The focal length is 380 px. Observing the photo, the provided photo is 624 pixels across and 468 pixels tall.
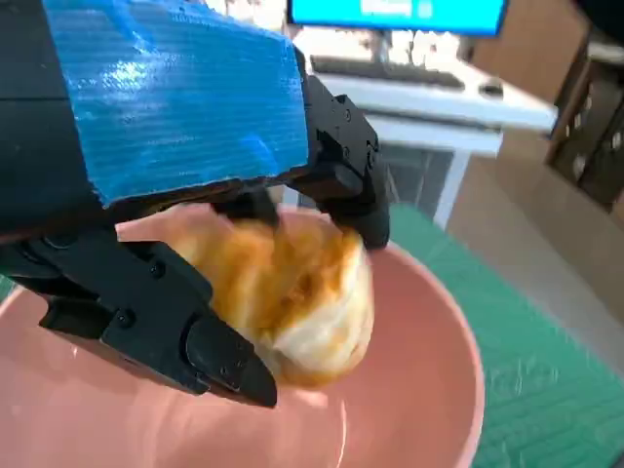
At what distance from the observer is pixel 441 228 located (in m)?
0.448

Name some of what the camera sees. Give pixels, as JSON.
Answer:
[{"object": "blue tape", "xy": [176, 93]}, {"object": "bread", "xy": [292, 297]}]

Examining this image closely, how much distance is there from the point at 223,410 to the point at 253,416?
0.057 ft

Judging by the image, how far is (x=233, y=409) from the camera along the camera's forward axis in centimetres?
22.1

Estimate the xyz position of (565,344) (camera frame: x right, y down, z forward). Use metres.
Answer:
(0.202, 0.086, 0.300)

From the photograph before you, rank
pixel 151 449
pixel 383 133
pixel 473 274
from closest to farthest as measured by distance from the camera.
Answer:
pixel 151 449 < pixel 473 274 < pixel 383 133

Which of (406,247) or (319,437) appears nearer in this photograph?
(319,437)

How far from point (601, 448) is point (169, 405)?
0.256 metres

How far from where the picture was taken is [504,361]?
0.277 m

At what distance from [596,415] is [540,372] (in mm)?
38

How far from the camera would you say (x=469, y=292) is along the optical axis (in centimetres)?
34.5

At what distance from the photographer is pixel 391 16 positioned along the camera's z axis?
3.555 ft

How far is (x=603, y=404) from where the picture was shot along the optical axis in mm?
253

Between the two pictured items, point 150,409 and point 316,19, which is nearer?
point 150,409

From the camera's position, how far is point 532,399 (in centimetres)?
25.1

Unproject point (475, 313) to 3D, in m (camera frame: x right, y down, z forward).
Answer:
(0.139, 0.065, 0.321)

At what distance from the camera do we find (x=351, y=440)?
0.208m

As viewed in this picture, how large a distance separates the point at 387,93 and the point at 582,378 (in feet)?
2.710
